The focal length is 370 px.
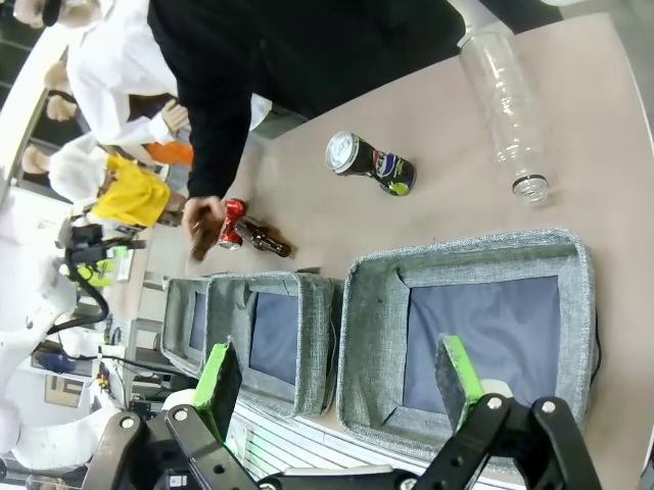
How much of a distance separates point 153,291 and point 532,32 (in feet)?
10.910

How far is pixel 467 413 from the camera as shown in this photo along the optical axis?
0.098 m

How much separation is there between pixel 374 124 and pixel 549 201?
0.348 metres

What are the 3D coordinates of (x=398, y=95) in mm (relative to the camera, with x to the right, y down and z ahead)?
(121, -272, 594)

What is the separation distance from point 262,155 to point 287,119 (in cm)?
38.2

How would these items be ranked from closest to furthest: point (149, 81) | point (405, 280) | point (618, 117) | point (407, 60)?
point (618, 117) < point (405, 280) < point (407, 60) < point (149, 81)

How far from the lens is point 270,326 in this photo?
70.4 cm

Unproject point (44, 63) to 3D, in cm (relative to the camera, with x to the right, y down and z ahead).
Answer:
(-450.6, -301.2, 408.4)

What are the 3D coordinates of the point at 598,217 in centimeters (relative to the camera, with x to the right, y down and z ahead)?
(29.1, -3.8, 32.4)

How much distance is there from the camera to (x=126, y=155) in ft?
8.350

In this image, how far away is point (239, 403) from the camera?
0.985 m

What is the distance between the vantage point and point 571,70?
0.362 m

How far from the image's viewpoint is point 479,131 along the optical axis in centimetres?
46.0

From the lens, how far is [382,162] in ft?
1.618

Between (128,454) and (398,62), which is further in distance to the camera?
(398,62)

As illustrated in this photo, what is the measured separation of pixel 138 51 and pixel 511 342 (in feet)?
3.675

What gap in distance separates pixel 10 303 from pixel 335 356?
5.906 m

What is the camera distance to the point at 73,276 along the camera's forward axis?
2.338 feet

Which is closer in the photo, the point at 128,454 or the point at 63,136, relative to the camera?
the point at 128,454

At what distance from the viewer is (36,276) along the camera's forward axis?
0.680 metres

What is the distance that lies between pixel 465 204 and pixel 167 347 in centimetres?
86.3

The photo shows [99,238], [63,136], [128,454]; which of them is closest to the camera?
[128,454]
